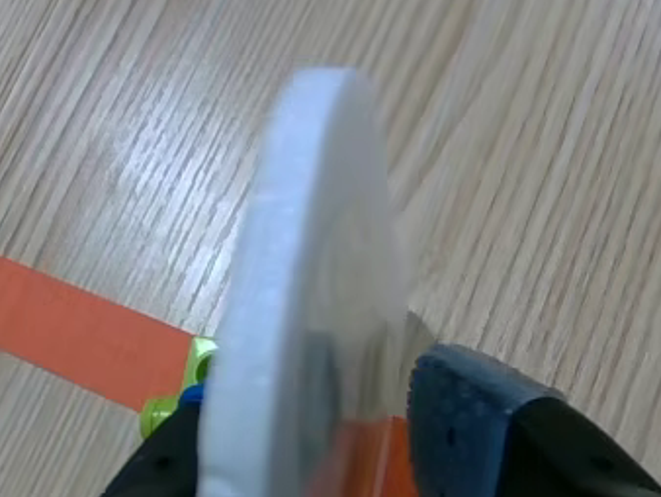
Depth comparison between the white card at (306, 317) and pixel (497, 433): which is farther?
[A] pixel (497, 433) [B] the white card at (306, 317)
[A]
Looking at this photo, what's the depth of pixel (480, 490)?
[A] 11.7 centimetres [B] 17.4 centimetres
[A]
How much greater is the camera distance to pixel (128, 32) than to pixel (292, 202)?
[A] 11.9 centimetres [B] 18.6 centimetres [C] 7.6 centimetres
[A]
